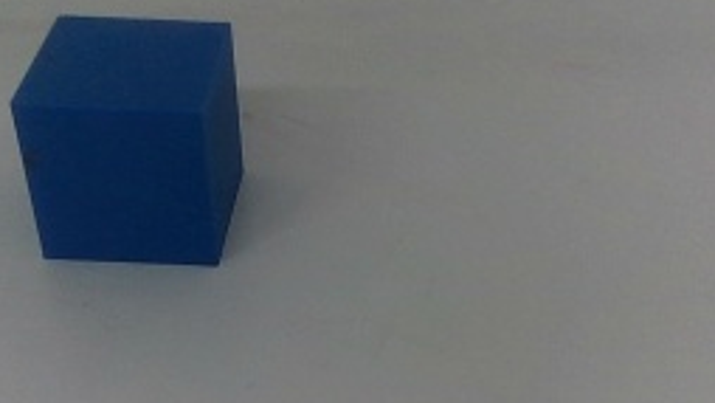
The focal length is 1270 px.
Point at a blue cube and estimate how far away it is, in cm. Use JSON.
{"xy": [125, 105], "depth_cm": 33.6}
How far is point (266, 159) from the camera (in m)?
0.41
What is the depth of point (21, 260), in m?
0.37
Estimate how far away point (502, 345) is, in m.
0.34
